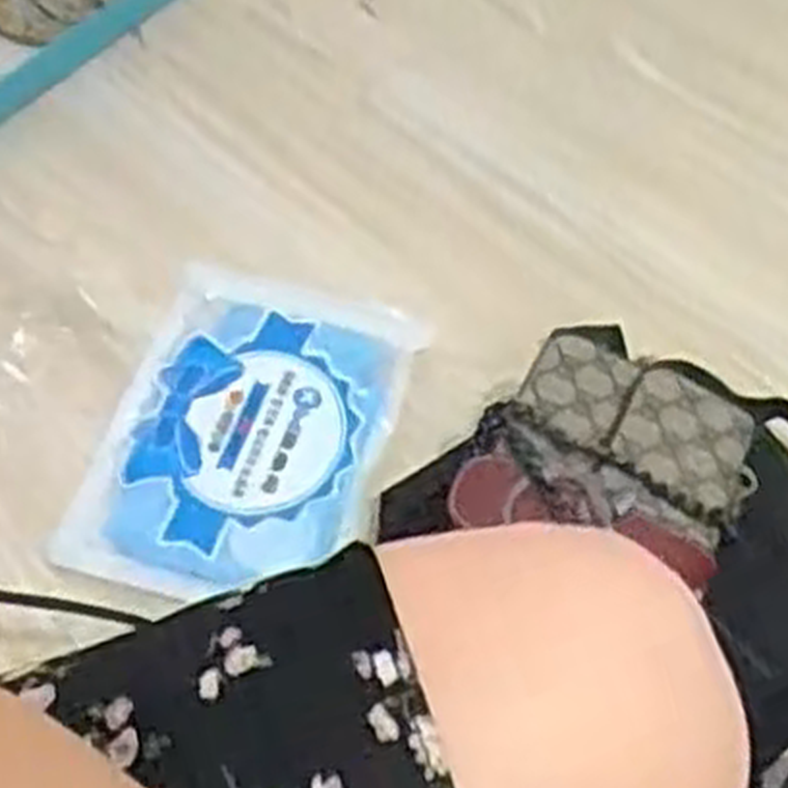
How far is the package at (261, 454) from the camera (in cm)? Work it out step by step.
Edges: (290, 285), (174, 599)
Real size ≈ 20.7 cm
Apparent size = sqrt((290 - 174)^2 + (599 - 285)^2) = 335 px
Focal length ≈ 1300 px
Depth = focal length * real size / apparent size = 1300 * 20.7 / 335 = 80.3 cm
